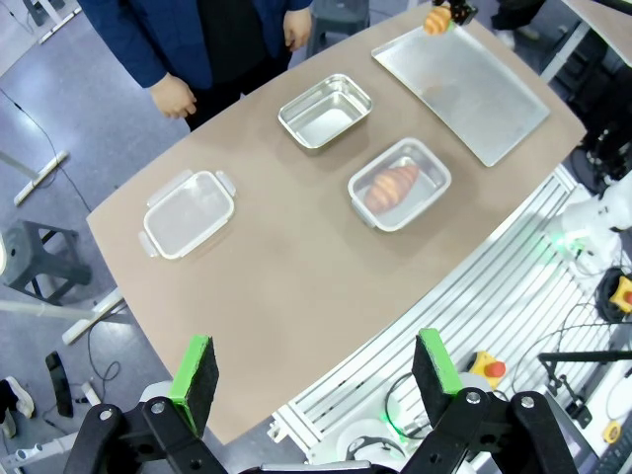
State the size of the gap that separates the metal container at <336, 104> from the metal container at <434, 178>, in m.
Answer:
0.107
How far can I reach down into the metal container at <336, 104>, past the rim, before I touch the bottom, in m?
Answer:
0.054
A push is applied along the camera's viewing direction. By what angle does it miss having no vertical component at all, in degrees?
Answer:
75
